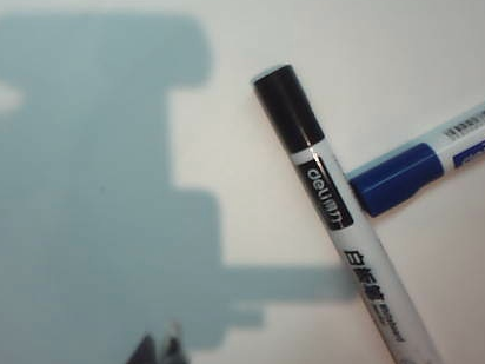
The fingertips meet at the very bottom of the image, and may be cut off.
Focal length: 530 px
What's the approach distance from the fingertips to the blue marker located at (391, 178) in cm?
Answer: 10.1 cm.
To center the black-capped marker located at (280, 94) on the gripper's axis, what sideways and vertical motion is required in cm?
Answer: Right by 3.3 cm, then up by 0.1 cm.
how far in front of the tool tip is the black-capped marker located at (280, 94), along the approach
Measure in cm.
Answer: 11.5 cm.
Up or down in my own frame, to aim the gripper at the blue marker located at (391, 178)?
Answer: Down.
